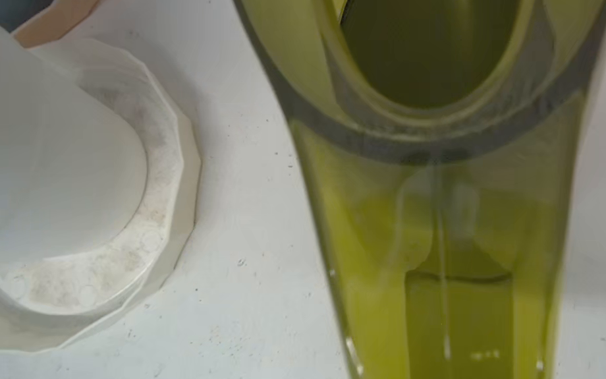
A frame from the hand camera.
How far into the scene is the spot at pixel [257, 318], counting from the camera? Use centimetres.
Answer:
About 21.9 cm.
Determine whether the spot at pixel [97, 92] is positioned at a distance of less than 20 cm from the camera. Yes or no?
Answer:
no
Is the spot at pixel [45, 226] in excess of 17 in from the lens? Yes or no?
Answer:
no
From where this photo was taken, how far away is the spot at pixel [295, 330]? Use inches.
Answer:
It's roughly 8.4 in from the lens.
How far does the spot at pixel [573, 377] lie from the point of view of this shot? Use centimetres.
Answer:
That's 17.2 cm.
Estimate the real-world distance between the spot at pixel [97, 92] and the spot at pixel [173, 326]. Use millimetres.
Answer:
Roughly 113 mm.
